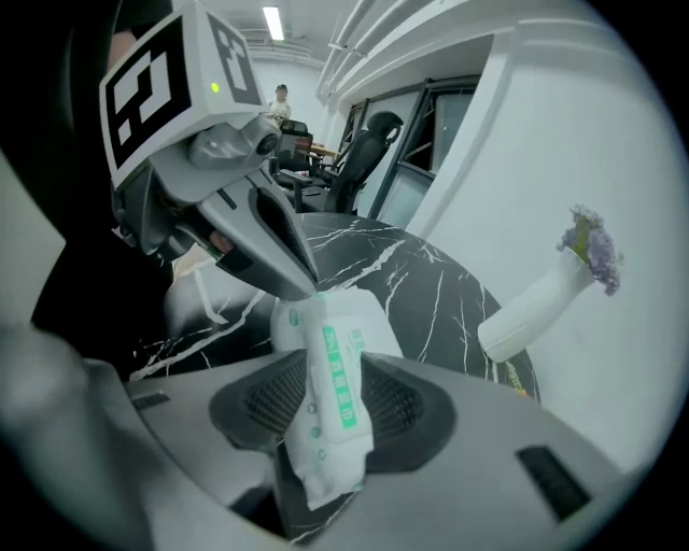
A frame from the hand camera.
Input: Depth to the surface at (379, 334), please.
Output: The surface at (379, 334) lies at roughly 0.155 m from the camera.
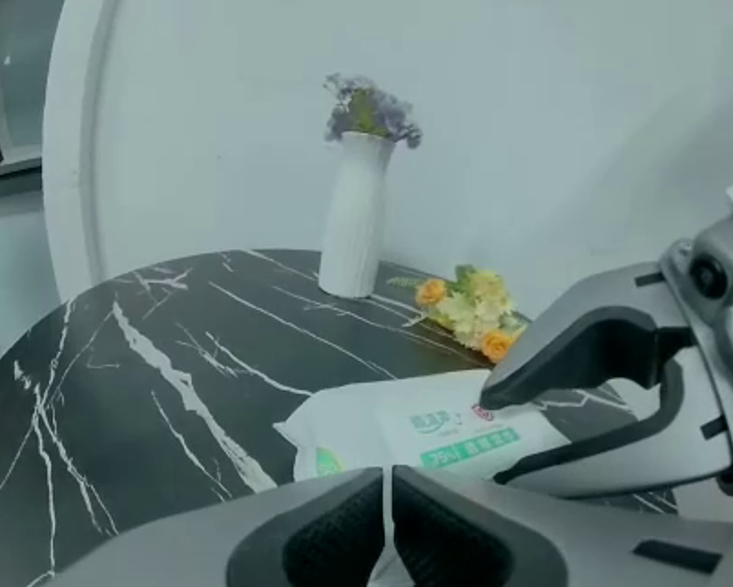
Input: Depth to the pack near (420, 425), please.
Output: The pack near (420, 425) lies at roughly 0.146 m from the camera.
